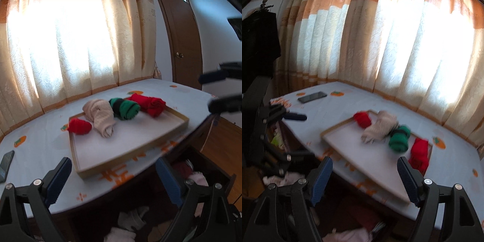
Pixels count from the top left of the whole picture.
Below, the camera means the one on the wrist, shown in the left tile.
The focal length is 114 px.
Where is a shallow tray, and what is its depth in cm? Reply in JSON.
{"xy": [183, 122], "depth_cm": 23.4}
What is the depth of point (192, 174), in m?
0.249
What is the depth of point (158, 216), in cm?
19.6
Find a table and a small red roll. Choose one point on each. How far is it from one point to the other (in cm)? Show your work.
Table: pixel (42, 149), depth ≈ 29.1 cm
Small red roll: pixel (80, 126), depth ≈ 29.6 cm
Offset in the image plane ≈ 14.3 cm
Depth offset = 29.6 - 29.1 = 0.5 cm
Total distance = √(offset in the image plane² + depth offset²) = √(14.3² + 0.5²) = 14.3 cm
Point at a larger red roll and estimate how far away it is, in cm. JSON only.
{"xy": [149, 104], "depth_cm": 31.8}
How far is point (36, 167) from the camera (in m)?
0.230
